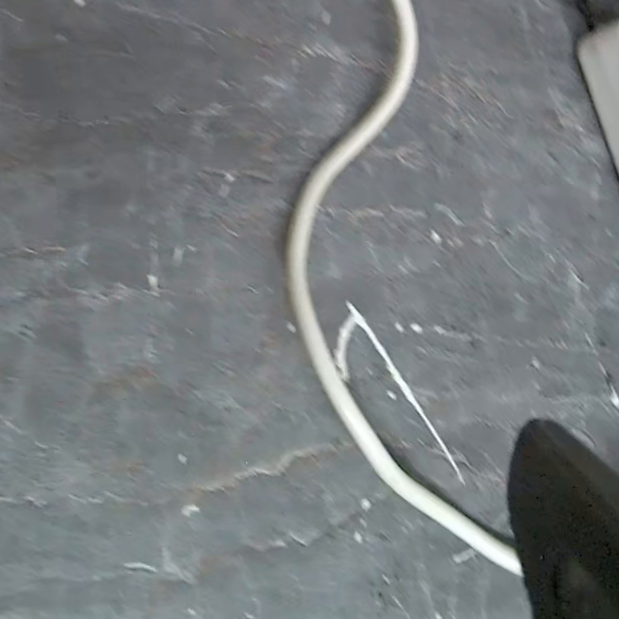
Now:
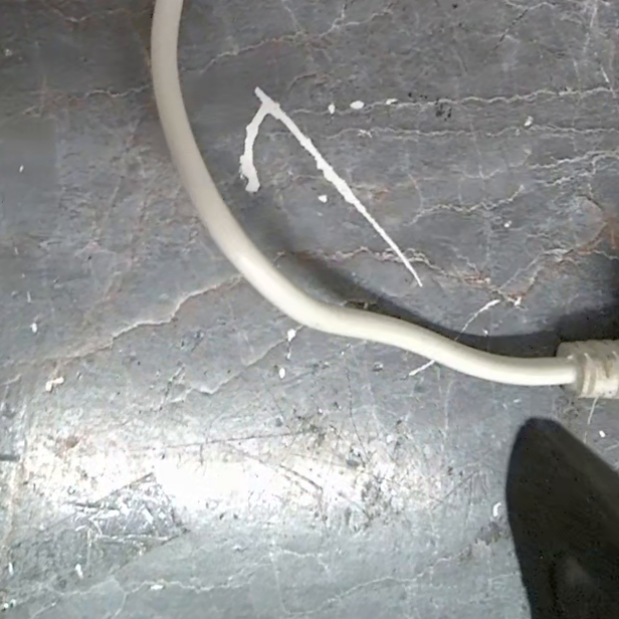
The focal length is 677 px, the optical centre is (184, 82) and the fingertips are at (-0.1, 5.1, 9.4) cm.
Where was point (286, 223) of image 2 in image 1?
[366, 410]
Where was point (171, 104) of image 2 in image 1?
[301, 299]
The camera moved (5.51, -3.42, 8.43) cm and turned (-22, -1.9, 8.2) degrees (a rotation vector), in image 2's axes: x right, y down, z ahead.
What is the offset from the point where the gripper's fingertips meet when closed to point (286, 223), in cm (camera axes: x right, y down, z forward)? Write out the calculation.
Same point in image 1: (366, 410)
Lens distortion: small, but non-square pixels can throw off triangulation
Depth ~ 18.0 cm
Right of the camera ~ 2.7 cm
Down from the camera ~ 3.5 cm
Offset = (right, down, depth) - fingertips = (2.7, 3.5, 18.0) - (-0.1, 5.1, 9.4) = (2.8, -1.6, 8.6) cm
Would the fingertips close on that exact spot? no
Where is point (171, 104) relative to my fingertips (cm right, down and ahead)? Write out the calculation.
Same point in image 1: (301, 299)
Lens distortion: small
With the camera's turn undone = (301, 299) rotated by (22, 1.9, -8.2) degrees = (330, 14)
Shift in x = 330 - 171 = 159 px
Pixels from centre = 330 - 184 = 146 px
Depth = (focal length * move right - pixels from centre * move ahead) / shift = (677 * 5.51 - 146 * 8.43) / 159 = (3730.27 - 1230.78) / 159 = 2499.49 / 159 = 15.7 cm
Right of the camera = (x - centre x) * depth / focal length = (171 - 184) * 15.7 / 677 = -0.3 cm
Down from the camera = (y - centre y) * depth / focal length = (104 - 82) * 15.7 / 677 = 0.5 cm
Offset = (right, down, depth) - fingertips = (-0.3, 0.5, 15.7) - (-0.1, 5.1, 9.4) = (-0.2, -4.6, 6.3) cm
Would the fingertips close on that exact spot? no
